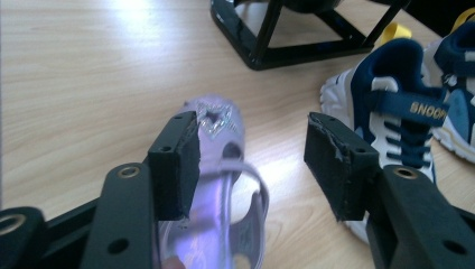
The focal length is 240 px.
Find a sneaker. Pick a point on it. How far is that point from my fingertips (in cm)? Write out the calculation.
Where the fingertips would meet: pixel (259, 148), depth ≈ 11.2 cm
Sneaker: pixel (376, 98), depth ≈ 21.3 cm
Forward = object depth - fingertip depth = 21.3 - 11.2 = 10.1 cm
Right of the fingertips ≈ 11.4 cm
Down from the fingertips ≈ -3.8 cm
Straight-line distance = √(forward² + right² + down²) = √(10.1² + 11.4² + (-3.8)²) = 15.7 cm
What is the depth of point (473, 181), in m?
0.298
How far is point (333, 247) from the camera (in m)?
0.205
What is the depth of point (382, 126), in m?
0.213
